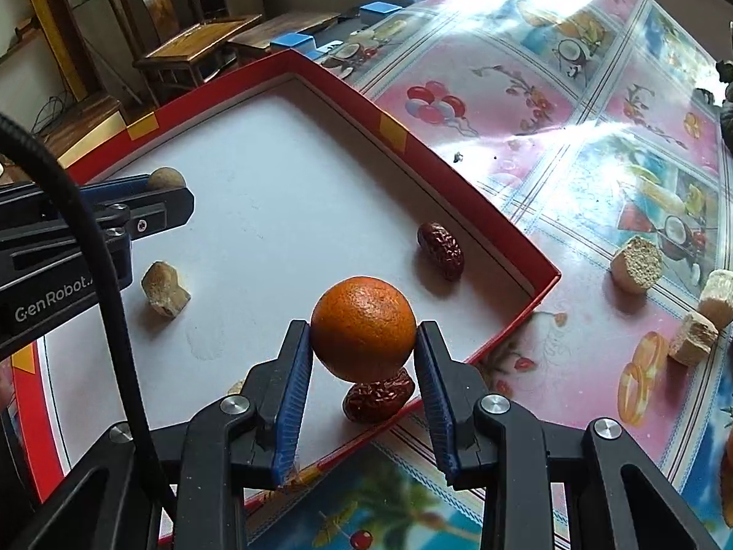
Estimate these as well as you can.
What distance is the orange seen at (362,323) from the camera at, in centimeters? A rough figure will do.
11 centimeters
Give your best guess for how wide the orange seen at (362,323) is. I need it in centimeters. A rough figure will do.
3 centimeters
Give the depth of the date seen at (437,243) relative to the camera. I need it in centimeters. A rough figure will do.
18 centimeters
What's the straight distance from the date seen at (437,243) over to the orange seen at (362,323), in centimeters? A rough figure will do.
8 centimeters
